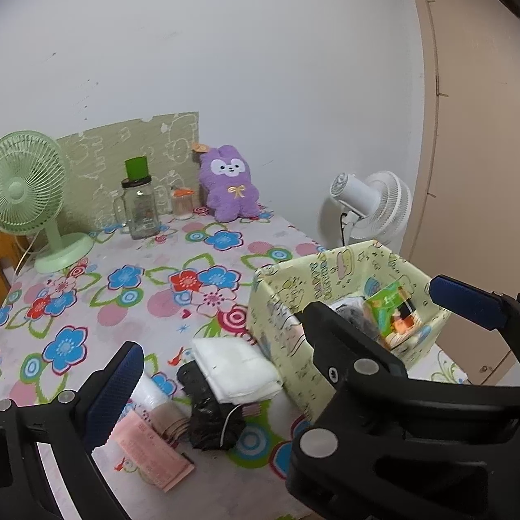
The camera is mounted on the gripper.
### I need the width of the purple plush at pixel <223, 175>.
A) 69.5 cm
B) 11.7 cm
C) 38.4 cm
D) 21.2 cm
B) 11.7 cm

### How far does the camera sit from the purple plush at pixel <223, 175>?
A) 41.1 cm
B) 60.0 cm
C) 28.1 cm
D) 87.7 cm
B) 60.0 cm

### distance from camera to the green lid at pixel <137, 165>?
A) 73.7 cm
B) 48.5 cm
B) 48.5 cm

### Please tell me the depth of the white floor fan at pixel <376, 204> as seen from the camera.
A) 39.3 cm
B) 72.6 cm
B) 72.6 cm

